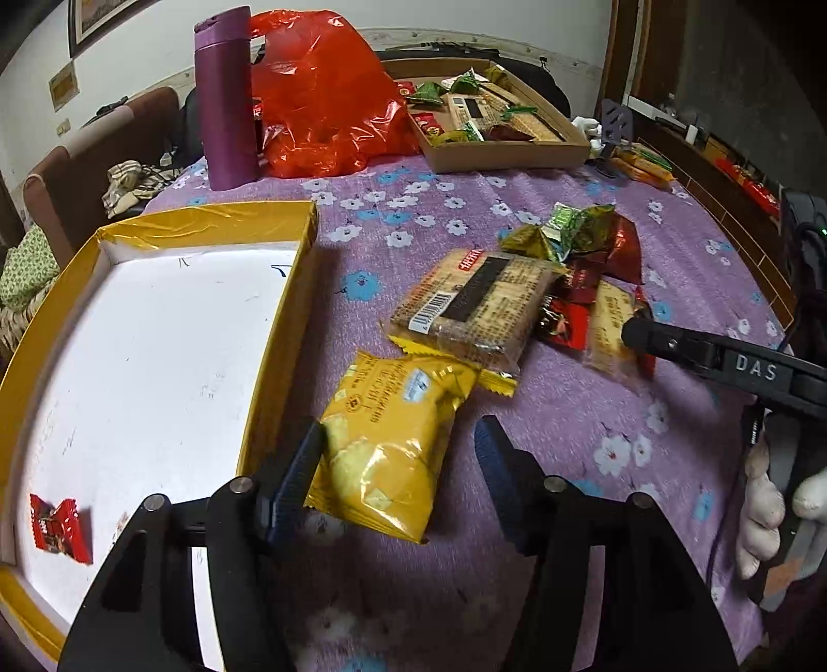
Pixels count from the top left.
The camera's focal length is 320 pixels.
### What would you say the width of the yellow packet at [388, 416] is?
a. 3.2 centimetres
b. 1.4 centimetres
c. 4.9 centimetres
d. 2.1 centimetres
c

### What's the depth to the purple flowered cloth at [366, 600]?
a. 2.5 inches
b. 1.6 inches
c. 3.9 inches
c

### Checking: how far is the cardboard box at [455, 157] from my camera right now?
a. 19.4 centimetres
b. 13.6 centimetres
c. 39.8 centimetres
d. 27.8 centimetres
d

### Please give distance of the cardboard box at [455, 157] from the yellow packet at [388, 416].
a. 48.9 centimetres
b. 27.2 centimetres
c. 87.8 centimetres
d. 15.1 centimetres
b

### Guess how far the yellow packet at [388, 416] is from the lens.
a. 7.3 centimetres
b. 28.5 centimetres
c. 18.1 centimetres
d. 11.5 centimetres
d

